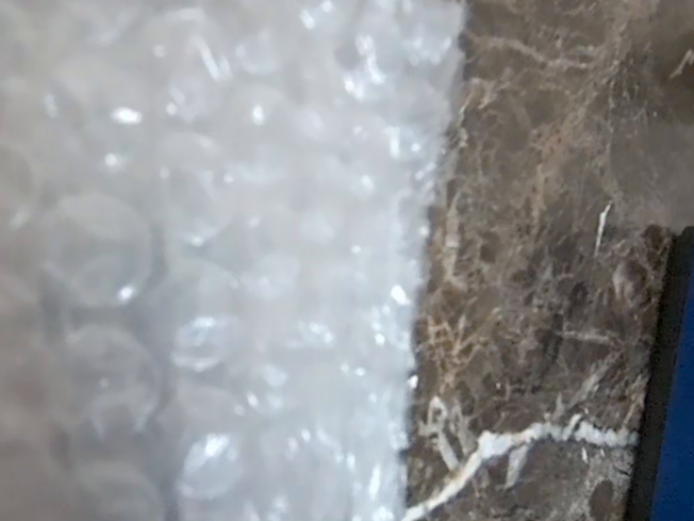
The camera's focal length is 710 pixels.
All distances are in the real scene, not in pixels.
| the spot at pixel <473, 495>–the spot at pixel <514, 414> distance | 0.026 m. |
| depth reading for the spot at pixel <521, 461> | 0.217 m. |
| the spot at pixel <504, 517> observed depth | 0.211 m. |
| the spot at pixel <495, 302> range from camera | 0.202 m. |
| farther one between the spot at pixel <514, 414> and the spot at pixel <663, 13> | The spot at pixel <663, 13>. |
